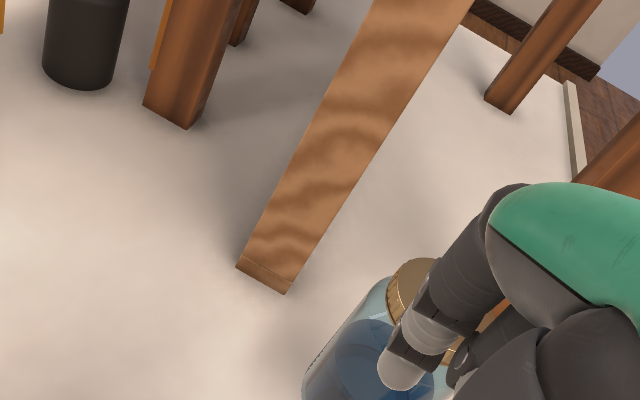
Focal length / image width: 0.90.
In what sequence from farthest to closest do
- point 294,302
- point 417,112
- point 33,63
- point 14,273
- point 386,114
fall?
point 417,112
point 33,63
point 294,302
point 14,273
point 386,114

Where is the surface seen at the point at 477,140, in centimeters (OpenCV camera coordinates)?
(26.3, -10.0, 96.4)

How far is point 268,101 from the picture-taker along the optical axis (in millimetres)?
784

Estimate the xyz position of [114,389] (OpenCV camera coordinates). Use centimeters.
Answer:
(-15.4, 14.2, 43.1)

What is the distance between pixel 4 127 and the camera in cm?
56.1

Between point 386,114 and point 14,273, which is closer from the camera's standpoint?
point 386,114

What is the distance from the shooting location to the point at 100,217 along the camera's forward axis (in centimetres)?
53.4

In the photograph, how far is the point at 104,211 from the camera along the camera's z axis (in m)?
0.541

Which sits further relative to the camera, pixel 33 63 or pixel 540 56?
pixel 540 56

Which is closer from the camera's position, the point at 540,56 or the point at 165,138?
the point at 165,138

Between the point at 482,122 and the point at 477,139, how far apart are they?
69 mm

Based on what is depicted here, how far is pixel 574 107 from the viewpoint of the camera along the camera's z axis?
122.7 centimetres

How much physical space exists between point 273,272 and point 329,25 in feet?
2.039

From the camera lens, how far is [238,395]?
469 millimetres

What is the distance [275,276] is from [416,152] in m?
0.384

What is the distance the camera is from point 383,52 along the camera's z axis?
0.396m

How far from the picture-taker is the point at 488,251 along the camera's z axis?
0.143 m

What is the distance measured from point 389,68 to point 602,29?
4.129 metres

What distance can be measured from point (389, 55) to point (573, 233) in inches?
11.95

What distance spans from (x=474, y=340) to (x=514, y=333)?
2.4cm

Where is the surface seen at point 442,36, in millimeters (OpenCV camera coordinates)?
(80, -107, 378)

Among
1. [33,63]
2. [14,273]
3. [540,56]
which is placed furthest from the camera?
[540,56]

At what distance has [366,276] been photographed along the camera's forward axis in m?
0.627
